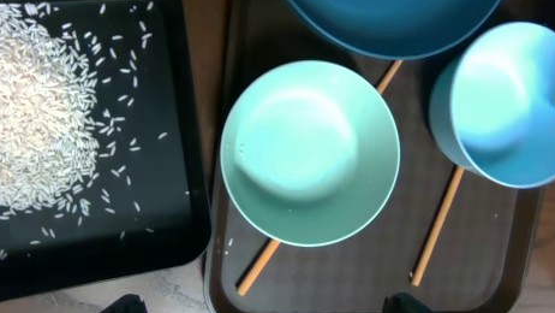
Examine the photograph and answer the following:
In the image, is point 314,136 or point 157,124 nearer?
point 157,124

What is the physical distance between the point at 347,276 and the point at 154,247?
16.1 centimetres

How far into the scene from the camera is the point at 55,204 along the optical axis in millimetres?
256

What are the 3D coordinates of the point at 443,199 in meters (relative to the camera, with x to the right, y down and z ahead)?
(0.147, 0.038, 0.348)

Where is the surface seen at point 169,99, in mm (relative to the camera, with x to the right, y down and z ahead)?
(-75, -40, 272)

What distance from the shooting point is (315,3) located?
0.295 meters

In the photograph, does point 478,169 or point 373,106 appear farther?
point 478,169

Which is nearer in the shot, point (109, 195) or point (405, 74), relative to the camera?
point (109, 195)

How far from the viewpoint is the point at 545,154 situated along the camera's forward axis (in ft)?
1.018

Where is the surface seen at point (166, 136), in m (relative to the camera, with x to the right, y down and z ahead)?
(-0.079, -0.014, 0.274)

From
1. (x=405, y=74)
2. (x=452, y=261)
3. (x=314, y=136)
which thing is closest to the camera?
(x=314, y=136)

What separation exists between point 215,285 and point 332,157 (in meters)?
0.133

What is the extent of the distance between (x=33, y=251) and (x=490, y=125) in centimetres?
36.9

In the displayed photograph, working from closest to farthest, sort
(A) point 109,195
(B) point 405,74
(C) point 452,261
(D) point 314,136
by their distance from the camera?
1. (A) point 109,195
2. (D) point 314,136
3. (B) point 405,74
4. (C) point 452,261

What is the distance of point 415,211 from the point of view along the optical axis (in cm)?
34.1

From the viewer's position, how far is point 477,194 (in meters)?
0.359

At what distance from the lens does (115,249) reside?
0.268 metres

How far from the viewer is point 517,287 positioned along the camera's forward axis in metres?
0.367

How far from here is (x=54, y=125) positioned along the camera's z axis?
0.251 metres

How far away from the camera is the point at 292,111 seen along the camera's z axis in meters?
0.292

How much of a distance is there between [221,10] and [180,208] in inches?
5.69

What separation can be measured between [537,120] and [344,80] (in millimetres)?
182

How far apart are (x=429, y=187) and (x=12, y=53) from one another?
0.328 metres
